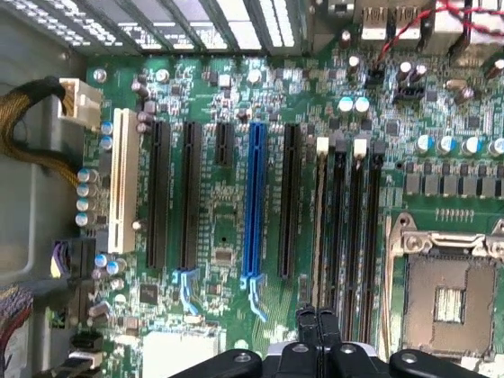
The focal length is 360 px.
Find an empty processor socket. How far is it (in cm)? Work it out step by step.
Location: (452, 301)
Edges: (406, 303), (492, 308)
Size in pixels = √((492 - 406)² + (308 - 303)²) = 86 px
Real size ≈ 4.8 cm
Depth = focal length × real size / size in pixels = 360 × 4.8 / 86 = 20.1 cm
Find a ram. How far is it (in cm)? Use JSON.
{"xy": [321, 217], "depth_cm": 20.9}
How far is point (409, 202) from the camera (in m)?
0.206
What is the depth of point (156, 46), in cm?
21.1
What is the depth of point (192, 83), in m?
0.219
